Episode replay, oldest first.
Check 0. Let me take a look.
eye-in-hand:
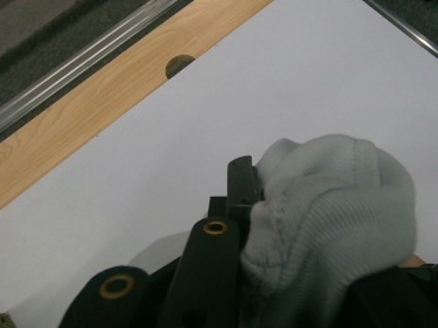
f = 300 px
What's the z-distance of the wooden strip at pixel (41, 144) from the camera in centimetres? 40.2 centimeters
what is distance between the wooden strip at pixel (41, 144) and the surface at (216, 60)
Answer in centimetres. 25.9 centimeters
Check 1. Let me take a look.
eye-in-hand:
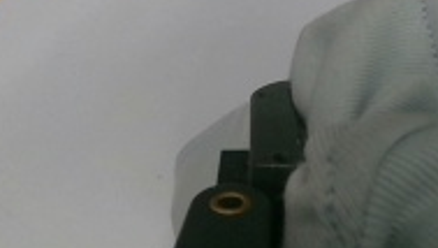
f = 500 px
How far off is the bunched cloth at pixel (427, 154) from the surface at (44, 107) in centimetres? 30.3 centimeters
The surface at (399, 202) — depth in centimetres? 6.6 centimeters
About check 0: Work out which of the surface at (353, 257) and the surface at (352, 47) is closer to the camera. the surface at (353, 257)
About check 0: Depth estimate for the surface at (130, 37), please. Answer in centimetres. 114.7 centimeters
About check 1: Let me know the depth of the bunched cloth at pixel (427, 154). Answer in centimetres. 6.6 centimeters
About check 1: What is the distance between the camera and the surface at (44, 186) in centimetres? 32.3 centimeters
